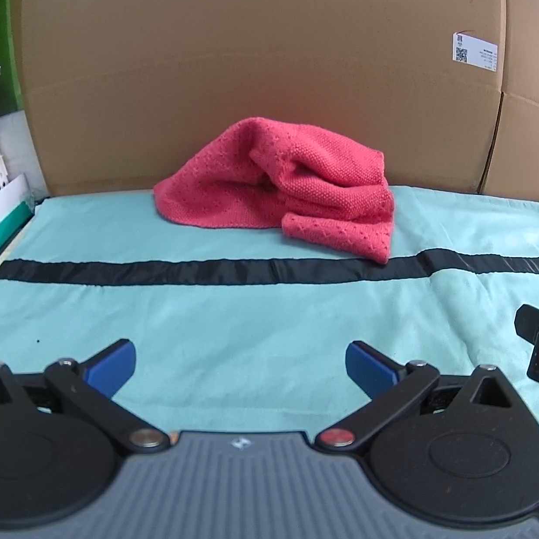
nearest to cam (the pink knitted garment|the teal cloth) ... the teal cloth
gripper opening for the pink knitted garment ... 107 millimeters
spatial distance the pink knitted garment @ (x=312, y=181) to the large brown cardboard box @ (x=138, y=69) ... 247 millimeters
